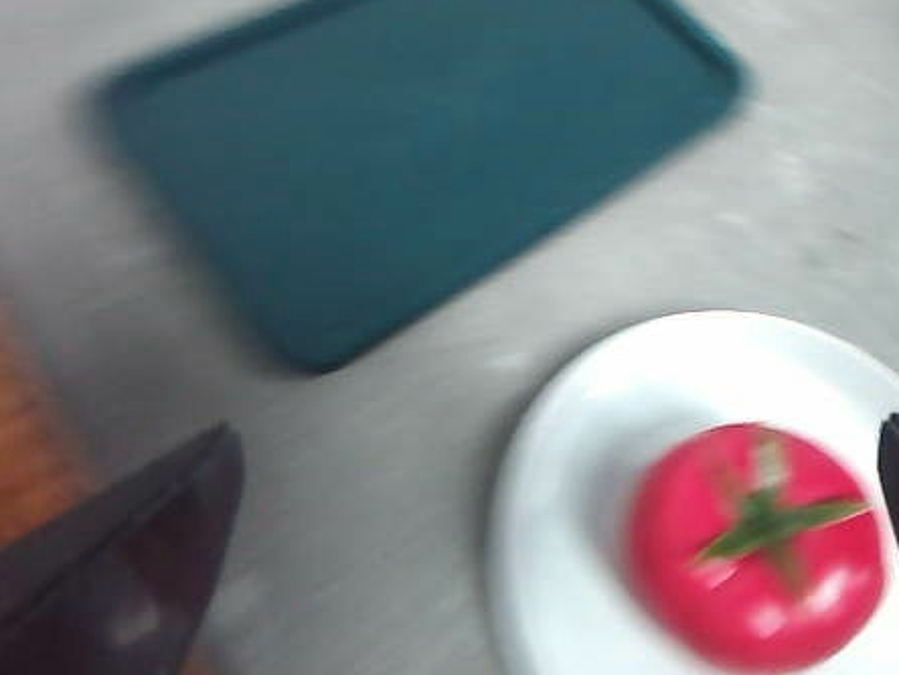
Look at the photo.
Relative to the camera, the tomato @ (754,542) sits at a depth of 10.8 inches.
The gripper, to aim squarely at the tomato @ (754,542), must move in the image down.
